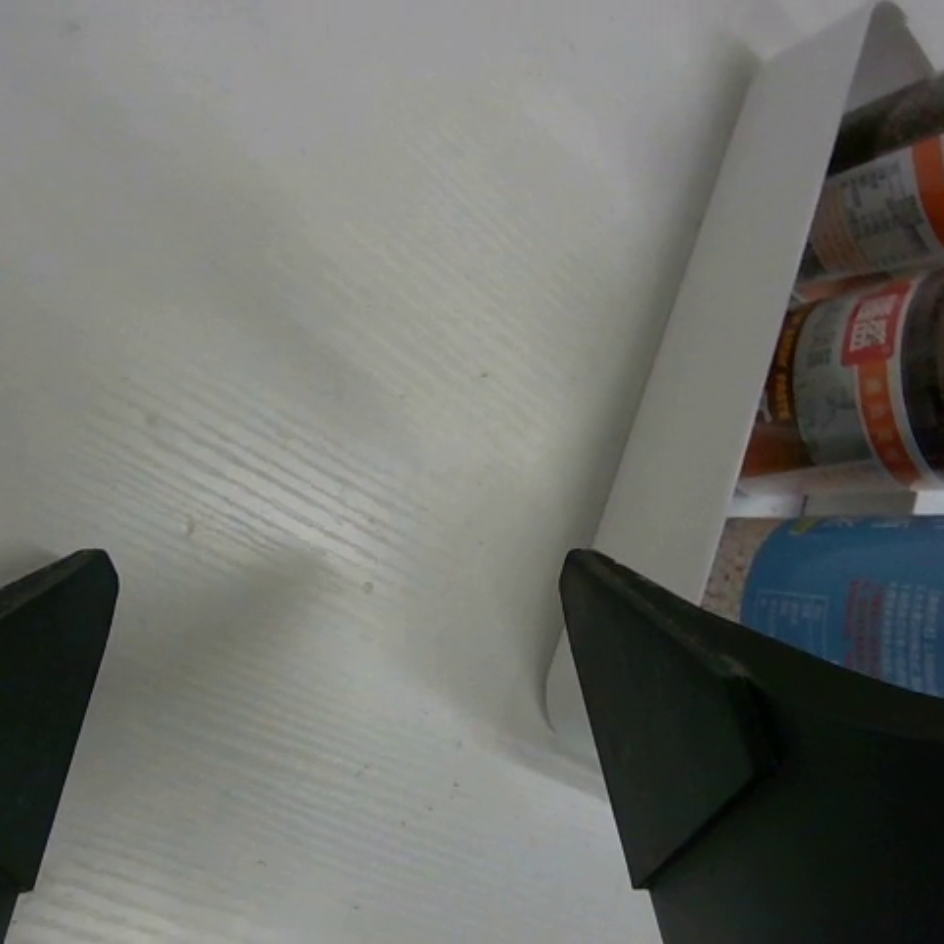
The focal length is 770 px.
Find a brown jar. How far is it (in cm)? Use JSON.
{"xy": [882, 394], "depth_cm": 20.1}
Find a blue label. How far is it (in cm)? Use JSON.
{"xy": [860, 590], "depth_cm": 17.7}
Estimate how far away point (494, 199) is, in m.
0.222
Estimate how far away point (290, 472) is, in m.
0.185
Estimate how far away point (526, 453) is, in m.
0.222
